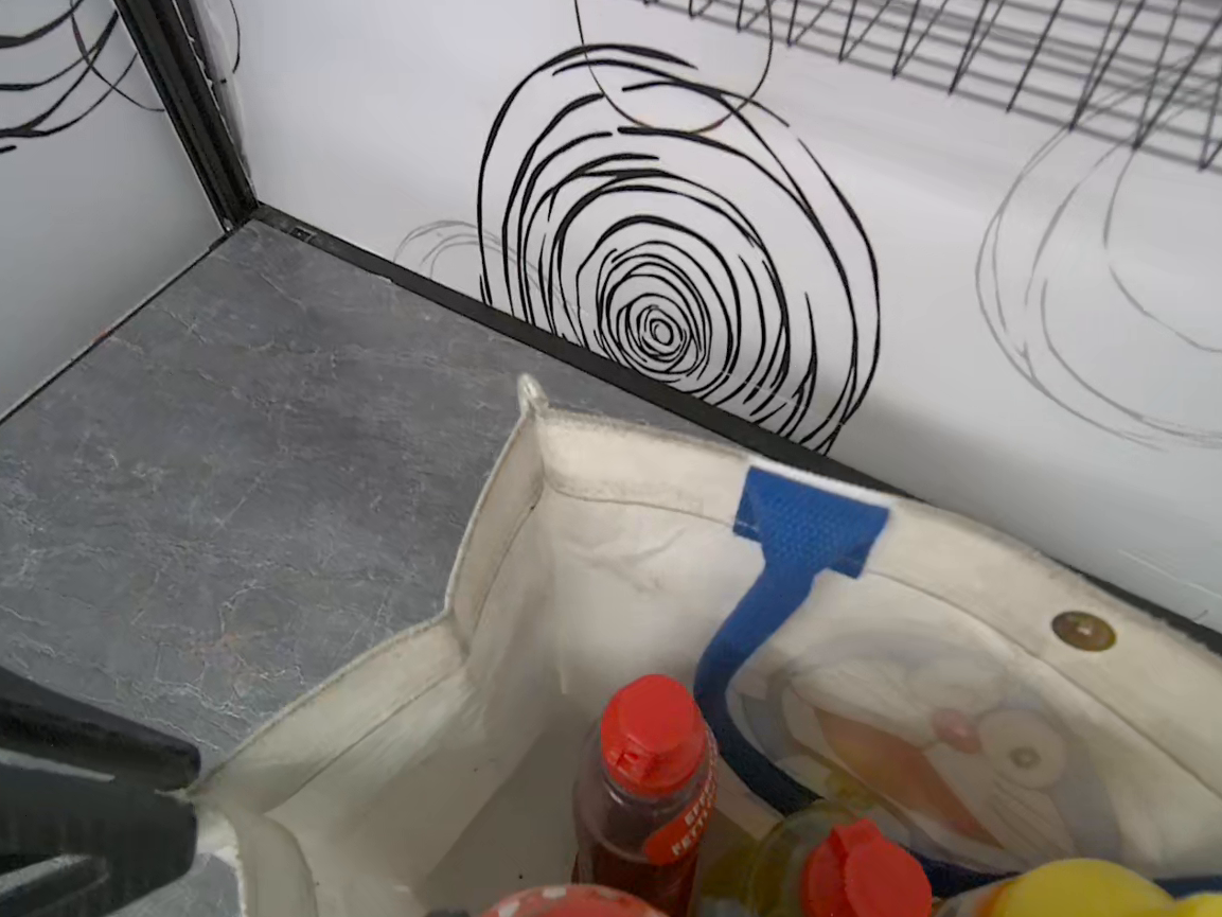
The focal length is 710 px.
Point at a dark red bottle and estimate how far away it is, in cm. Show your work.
Location: (647, 775)
Opposite edges: (579, 776), (712, 809)
Span in the image = √((712 − 579)² + (809 − 776)²) = 137 px
Actual span ≈ 4.1 cm
Depth = focal length × actual span ÷ span in the image = 710 × 4.1 ÷ 137 = 21.2 cm
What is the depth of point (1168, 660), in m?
0.169
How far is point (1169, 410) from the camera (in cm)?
37.7
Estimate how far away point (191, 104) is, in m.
0.589
